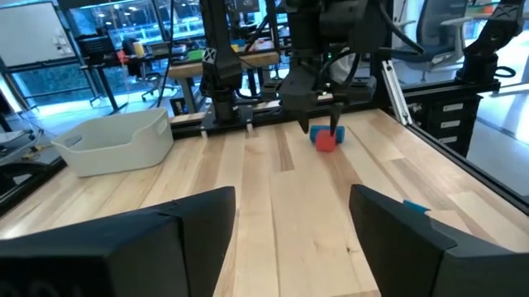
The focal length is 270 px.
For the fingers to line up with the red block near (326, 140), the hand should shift 3.7 in right.
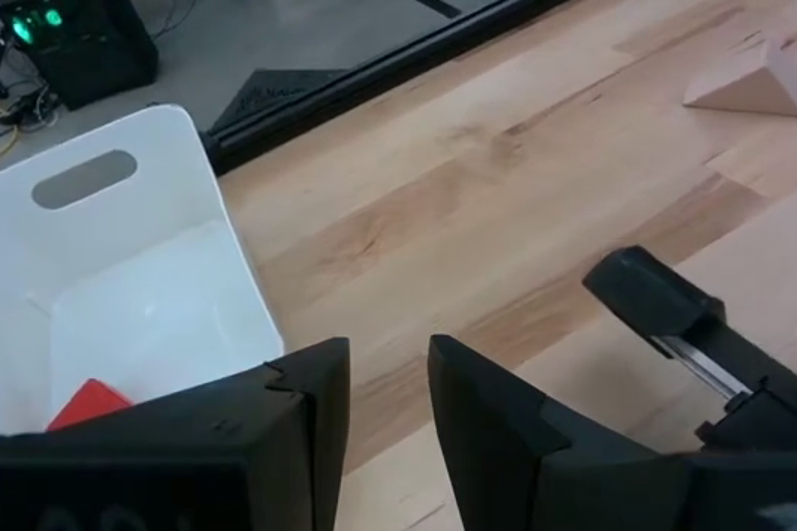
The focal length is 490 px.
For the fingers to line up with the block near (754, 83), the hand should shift 8.5 in right.
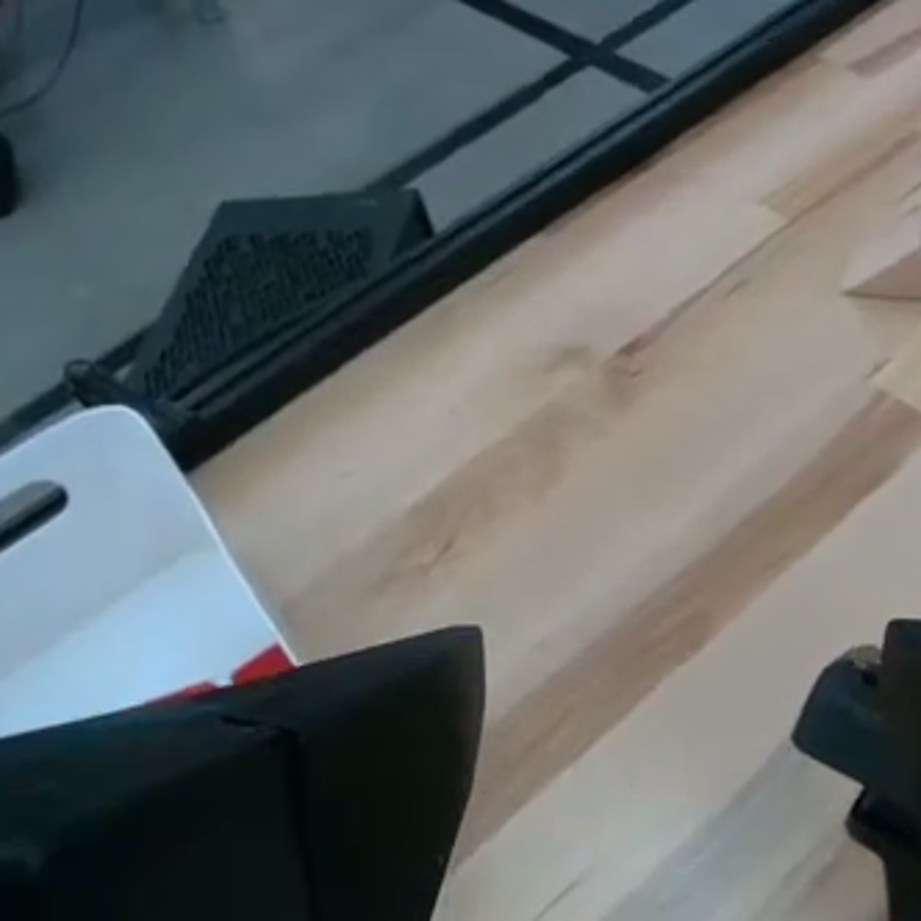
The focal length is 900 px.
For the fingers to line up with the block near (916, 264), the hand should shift 4.9 in right.
